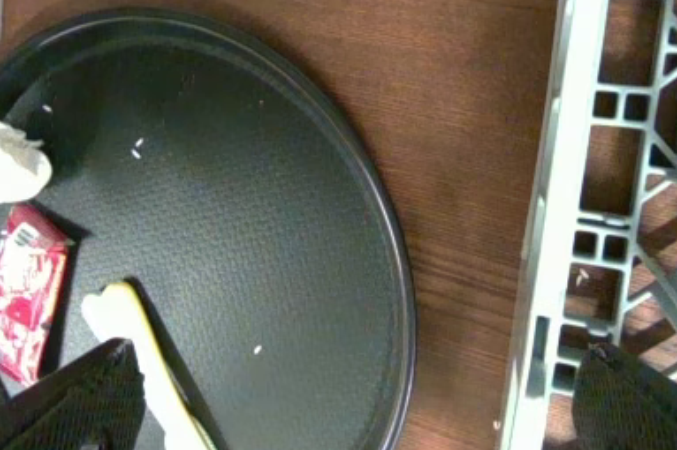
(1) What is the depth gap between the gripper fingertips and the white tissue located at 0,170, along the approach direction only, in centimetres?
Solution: About 25.2 centimetres.
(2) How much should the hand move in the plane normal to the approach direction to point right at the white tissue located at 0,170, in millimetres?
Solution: It's 228 millimetres to the left and 84 millimetres down.
